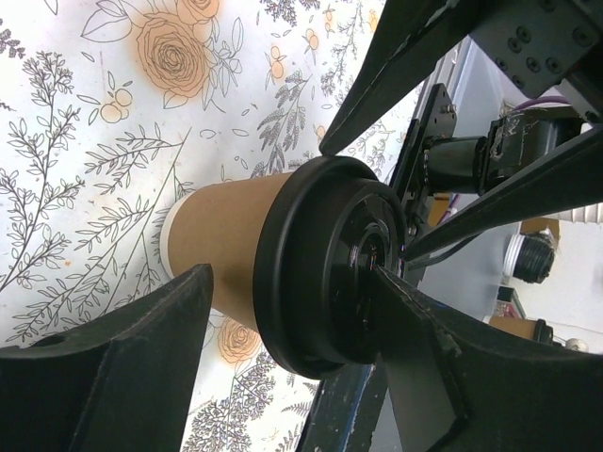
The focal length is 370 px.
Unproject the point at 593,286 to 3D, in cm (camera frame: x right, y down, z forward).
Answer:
(154.0, 29.5, 188.0)

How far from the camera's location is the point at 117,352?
0.234 ft

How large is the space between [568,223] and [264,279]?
2435 mm

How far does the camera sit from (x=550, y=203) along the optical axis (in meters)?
0.106

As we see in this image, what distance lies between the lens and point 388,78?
5.13 inches

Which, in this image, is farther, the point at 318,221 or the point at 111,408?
the point at 318,221

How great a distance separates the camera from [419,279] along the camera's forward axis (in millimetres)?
450

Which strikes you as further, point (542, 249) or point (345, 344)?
point (542, 249)

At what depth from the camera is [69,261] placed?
0.547 feet

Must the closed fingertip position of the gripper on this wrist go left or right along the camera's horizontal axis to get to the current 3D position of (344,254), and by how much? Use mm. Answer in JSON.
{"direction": "right", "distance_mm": 19}

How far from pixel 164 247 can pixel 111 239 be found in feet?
0.084

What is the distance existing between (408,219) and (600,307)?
81.34 inches

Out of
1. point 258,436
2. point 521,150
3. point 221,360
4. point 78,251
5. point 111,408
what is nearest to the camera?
point 111,408

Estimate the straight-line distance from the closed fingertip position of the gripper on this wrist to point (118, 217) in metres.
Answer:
0.094

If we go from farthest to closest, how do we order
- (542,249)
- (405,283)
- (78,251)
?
(542,249), (78,251), (405,283)

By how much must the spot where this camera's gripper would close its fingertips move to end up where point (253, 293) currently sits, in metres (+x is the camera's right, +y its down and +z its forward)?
(-0.012, 0.003, -0.029)

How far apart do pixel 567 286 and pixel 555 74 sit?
89.03 inches

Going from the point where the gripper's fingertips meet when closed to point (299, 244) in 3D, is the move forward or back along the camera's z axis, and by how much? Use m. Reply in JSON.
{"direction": "back", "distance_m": 0.029}

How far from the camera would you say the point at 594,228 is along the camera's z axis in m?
1.974

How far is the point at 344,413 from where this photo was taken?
0.353 m

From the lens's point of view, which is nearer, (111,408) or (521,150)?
(111,408)

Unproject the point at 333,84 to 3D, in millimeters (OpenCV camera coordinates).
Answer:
(31, -116, 295)

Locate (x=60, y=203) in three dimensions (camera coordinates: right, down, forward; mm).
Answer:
(-104, -11, 162)

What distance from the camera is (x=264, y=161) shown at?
0.249 m

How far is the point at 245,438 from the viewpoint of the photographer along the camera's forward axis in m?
0.258

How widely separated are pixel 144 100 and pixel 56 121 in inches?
1.70

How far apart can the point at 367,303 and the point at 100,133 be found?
14.3 cm
